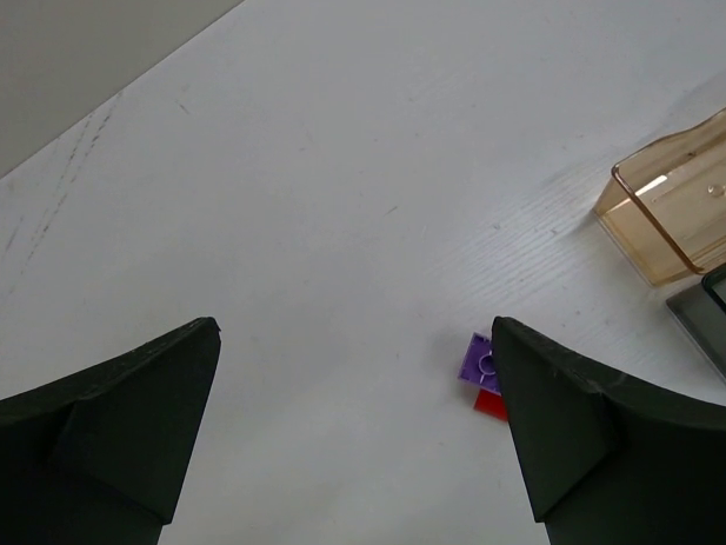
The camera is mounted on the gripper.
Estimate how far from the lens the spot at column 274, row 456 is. 34.2 cm
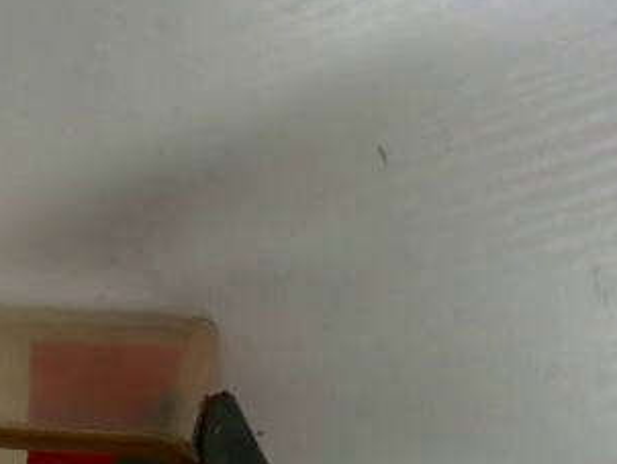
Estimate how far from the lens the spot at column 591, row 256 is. 15.5 cm
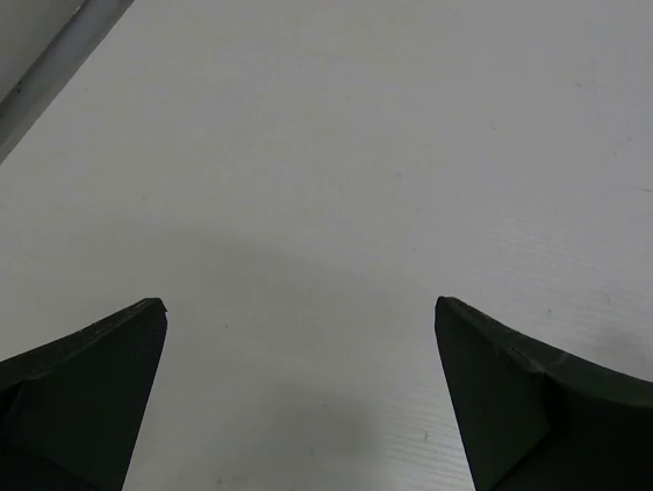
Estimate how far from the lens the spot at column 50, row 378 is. 8.5 cm
